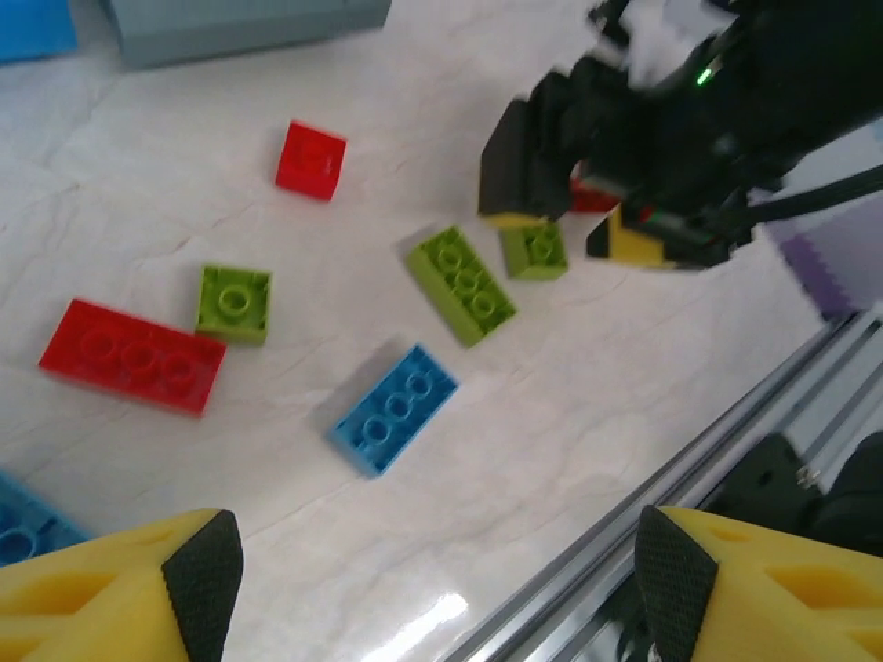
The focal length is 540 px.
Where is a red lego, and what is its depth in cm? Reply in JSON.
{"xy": [102, 348], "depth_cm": 22.3}
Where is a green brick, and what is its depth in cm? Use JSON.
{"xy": [455, 279], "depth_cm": 30.1}
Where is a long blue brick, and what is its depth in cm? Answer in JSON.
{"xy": [373, 435], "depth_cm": 25.8}
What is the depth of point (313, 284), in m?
0.290
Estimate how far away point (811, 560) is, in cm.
6.9
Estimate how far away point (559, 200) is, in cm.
24.1
